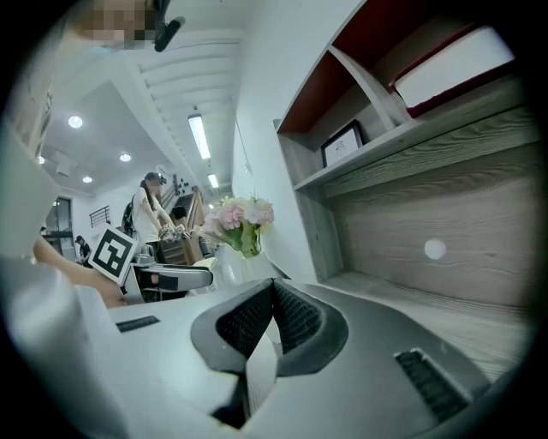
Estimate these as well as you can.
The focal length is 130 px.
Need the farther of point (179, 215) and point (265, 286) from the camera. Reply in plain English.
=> Point (179, 215) is deeper.
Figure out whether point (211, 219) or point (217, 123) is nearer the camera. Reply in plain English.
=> Closer: point (211, 219)
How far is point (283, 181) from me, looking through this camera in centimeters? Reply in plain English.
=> It's roughly 77.8 centimeters from the lens.
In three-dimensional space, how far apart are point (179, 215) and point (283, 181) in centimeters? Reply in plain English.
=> Around 218.0 centimeters, point to point.
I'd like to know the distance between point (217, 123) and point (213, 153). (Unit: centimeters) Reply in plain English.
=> Roughly 88.3 centimeters.
